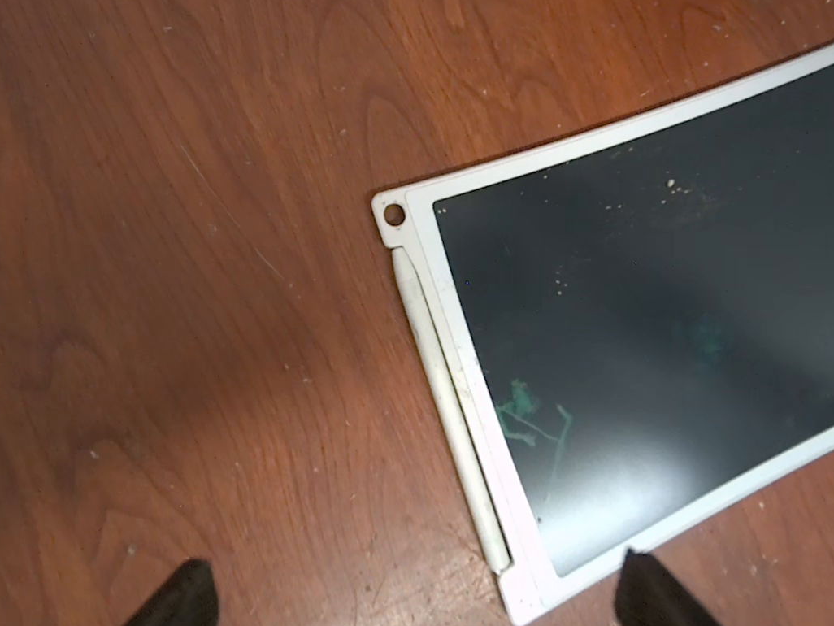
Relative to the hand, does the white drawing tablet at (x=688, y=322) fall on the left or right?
right
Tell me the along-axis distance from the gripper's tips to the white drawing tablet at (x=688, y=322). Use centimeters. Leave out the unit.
12.8
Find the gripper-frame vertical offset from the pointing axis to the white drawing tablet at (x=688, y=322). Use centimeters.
3.3 down
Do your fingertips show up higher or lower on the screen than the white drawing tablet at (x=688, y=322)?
lower
